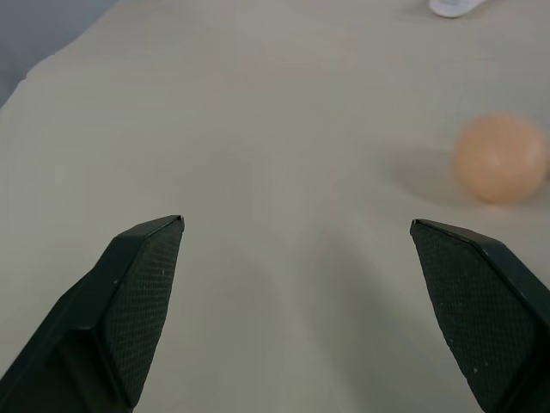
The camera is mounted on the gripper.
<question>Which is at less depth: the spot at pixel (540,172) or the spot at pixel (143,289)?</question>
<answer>the spot at pixel (143,289)</answer>
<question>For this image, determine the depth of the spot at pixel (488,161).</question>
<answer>about 158mm</answer>
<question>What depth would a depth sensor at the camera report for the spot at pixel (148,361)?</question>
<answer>about 74mm</answer>
